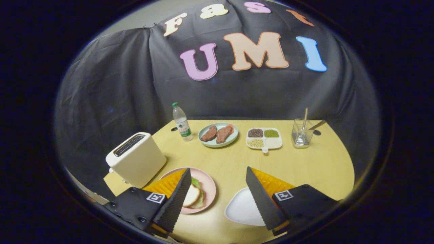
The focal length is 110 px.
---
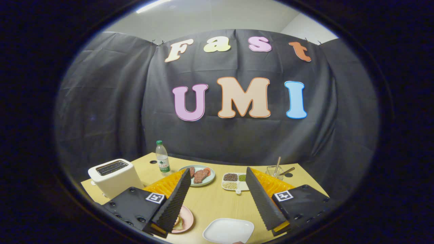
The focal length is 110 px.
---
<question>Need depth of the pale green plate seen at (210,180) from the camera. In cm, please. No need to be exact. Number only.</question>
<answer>48</answer>
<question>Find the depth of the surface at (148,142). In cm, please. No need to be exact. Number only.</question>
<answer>85</answer>
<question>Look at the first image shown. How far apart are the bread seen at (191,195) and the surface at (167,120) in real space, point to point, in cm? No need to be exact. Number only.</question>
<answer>91</answer>
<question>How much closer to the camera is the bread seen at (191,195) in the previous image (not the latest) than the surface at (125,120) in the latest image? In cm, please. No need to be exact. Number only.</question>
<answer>42</answer>
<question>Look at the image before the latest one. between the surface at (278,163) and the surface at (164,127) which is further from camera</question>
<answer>surface at (164,127)</answer>
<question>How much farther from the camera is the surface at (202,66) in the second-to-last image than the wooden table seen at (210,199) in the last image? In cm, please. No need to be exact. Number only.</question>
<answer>24</answer>
